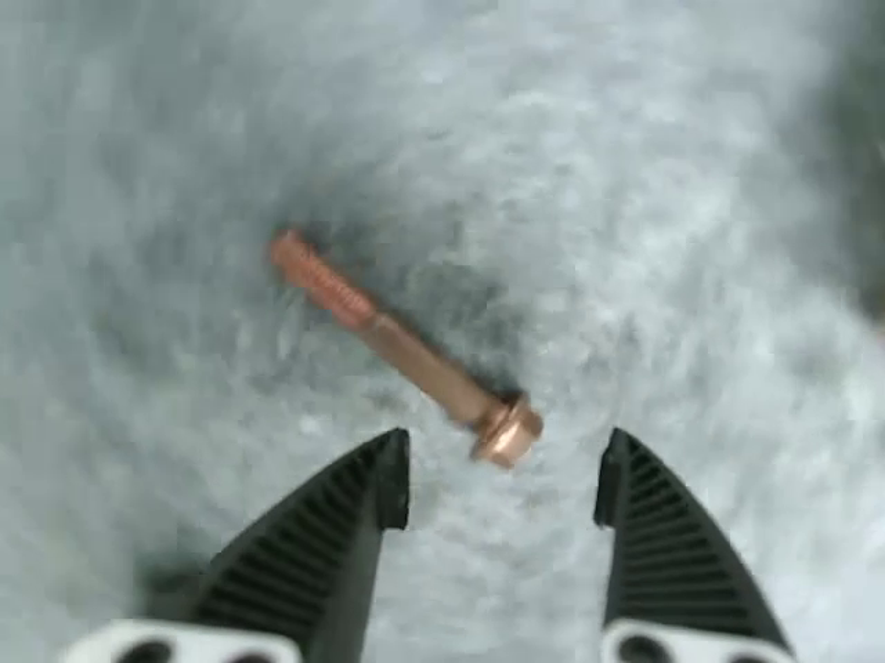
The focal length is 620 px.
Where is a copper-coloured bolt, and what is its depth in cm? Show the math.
Position in the image: (394, 347)
Edges: (289, 229), (526, 451)
Span in pixels = sqrt((526 - 289)^2 + (451 - 229)^2) = 325 px
Physical span: about 7.7 cm
Depth = focal length * physical span / span in pixels = 620 * 7.7 / 325 = 14.7 cm
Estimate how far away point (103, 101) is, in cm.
14.4
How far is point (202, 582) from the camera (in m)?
0.080
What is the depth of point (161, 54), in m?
0.141
